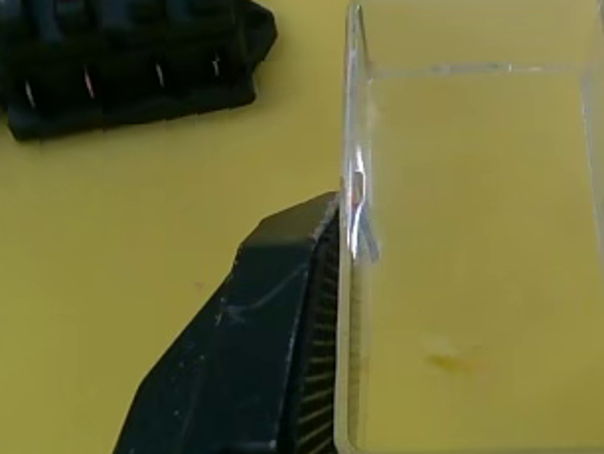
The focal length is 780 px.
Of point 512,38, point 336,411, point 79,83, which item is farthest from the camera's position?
point 79,83

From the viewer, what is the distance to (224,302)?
0.239ft

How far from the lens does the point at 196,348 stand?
0.227ft

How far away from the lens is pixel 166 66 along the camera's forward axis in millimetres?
202

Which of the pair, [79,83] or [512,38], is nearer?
[512,38]

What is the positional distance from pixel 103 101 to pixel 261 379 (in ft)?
0.51

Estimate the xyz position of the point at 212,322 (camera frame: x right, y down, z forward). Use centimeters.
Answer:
(-0.8, 0.8, 7.1)

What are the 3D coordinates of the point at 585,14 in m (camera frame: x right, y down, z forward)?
(0.041, -0.031, 0.106)

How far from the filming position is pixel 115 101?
20.7 centimetres

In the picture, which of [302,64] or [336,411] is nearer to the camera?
[336,411]

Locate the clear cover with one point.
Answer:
(496, 222)

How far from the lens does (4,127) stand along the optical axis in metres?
0.21

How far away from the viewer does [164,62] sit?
201 mm

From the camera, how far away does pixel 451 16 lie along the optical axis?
0.11 m

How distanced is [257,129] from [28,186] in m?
0.06

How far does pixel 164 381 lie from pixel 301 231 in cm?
2.2

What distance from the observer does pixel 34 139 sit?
0.21 meters
